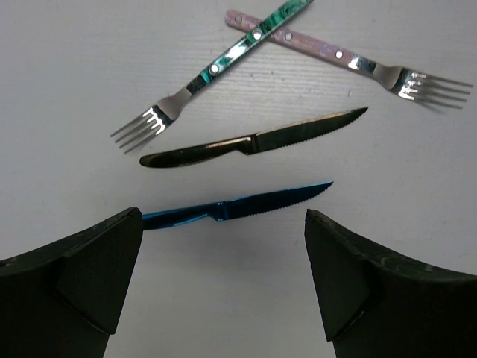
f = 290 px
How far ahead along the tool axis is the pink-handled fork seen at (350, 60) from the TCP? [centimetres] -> 16.3 centimetres.
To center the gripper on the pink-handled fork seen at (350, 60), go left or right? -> Right.
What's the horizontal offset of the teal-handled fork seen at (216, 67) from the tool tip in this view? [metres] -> 0.010 metres to the left.
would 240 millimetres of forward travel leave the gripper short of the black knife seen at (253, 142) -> No.
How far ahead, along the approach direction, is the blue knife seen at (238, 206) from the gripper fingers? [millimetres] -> 83 millimetres.
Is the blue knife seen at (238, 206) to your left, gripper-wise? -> No.
